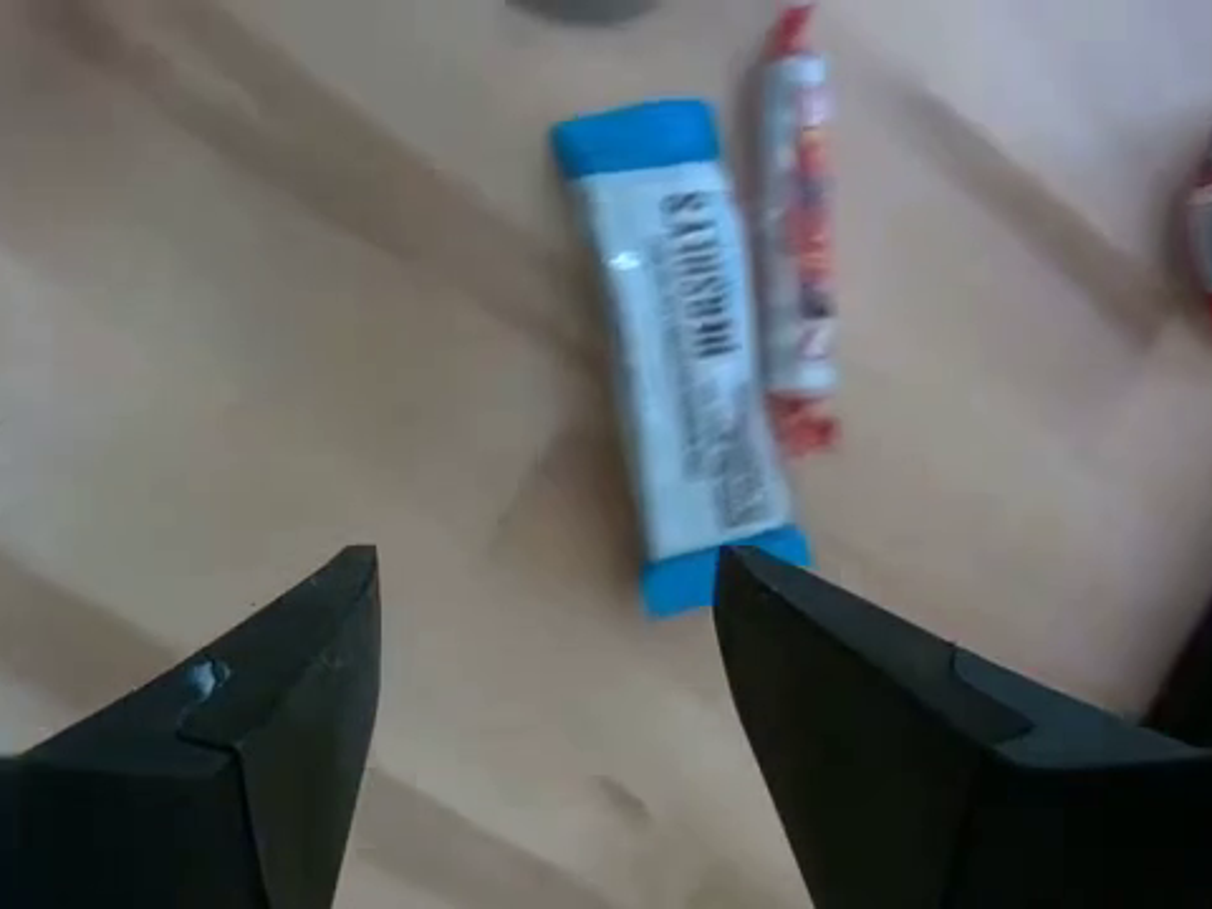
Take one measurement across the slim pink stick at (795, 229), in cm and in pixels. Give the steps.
Real size ≈ 1.5 cm
Edge pixels: (754, 230), (832, 229)
Size in pixels = √((832 − 754)² + (230 − 229)²) = 78 px
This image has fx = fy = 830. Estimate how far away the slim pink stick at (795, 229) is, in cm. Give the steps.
Distance = focal length × real size ÷ size in pixels = 830 × 1.5 ÷ 78 = 16.0 cm
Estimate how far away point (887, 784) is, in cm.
7.1
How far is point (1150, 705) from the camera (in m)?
0.187
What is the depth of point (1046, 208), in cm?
17.7
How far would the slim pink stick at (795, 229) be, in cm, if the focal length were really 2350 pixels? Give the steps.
Distance = focal length × real size ÷ size in pixels = 2350 × 1.5 ÷ 78 = 45.2 cm
